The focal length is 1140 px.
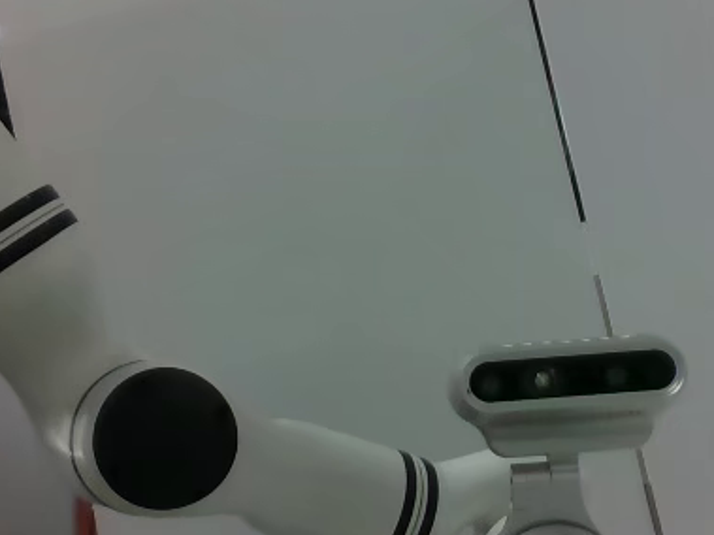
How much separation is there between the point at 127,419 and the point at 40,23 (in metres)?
0.476

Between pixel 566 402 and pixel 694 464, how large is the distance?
0.328m

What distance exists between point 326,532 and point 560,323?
0.309m

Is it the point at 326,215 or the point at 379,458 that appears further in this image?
the point at 326,215

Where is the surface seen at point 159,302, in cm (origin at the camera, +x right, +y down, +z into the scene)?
(-14.2, 2.5, 83.1)

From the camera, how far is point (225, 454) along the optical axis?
48.4 cm

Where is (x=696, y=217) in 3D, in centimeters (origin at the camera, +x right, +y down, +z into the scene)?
(23.1, -3.4, 76.9)

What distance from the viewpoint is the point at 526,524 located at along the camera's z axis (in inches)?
19.07

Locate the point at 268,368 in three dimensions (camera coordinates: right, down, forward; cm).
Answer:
(-6.3, 7.2, 81.5)

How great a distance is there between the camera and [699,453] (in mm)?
763

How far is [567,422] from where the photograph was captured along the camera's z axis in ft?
1.586

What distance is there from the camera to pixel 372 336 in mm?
803

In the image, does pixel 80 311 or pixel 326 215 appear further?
pixel 326 215

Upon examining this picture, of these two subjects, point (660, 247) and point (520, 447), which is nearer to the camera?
point (520, 447)

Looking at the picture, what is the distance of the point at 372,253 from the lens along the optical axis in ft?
2.641

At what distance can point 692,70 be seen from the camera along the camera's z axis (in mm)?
773

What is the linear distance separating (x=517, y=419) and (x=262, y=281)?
1.210 ft

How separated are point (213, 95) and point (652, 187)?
317mm

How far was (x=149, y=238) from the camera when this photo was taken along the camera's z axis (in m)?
0.834

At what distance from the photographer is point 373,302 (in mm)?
804

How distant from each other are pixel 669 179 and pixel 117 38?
40.6 cm
